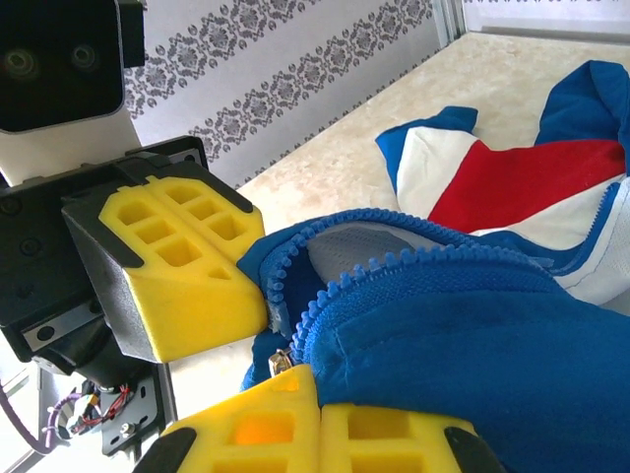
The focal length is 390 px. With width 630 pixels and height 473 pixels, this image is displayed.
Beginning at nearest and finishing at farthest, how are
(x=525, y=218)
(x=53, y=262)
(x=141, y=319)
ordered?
(x=141, y=319)
(x=53, y=262)
(x=525, y=218)

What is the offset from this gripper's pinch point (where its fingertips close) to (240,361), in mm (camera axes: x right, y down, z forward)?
(-79, 92, 315)

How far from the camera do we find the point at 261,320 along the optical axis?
11.4 centimetres

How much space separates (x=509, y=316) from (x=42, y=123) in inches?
5.73

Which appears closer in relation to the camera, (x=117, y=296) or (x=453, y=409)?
(x=453, y=409)

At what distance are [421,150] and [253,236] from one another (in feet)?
1.181

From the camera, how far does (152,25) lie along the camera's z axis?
1.896 ft

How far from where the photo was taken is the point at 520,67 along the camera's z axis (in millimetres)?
566

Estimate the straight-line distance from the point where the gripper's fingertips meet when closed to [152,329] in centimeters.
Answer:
5.2

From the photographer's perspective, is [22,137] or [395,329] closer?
[395,329]

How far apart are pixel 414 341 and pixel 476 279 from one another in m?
0.020

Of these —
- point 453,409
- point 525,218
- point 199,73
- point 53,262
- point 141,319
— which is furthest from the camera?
point 199,73

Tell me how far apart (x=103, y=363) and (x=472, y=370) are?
44.1 centimetres

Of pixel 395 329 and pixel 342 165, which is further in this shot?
pixel 342 165

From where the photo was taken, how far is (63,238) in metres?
0.138

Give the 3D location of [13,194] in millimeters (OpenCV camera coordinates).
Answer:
(-97, -15, 123)

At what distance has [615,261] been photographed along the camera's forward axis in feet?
0.955

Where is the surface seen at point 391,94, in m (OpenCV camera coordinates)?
(0.134, -0.258, 0.679)

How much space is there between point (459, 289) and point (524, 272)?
17 mm

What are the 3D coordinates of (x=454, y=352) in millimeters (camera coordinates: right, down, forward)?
(25, 20, 70)

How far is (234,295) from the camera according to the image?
0.109 meters

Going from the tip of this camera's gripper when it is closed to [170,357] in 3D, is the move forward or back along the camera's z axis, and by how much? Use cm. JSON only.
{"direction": "forward", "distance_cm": 2.3}

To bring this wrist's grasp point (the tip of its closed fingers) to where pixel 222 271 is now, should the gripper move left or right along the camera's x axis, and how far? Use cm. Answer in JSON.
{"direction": "left", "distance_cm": 2.8}

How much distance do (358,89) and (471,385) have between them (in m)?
0.778

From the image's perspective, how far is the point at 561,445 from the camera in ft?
0.219

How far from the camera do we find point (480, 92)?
56.6 centimetres

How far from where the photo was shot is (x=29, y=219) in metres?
0.127
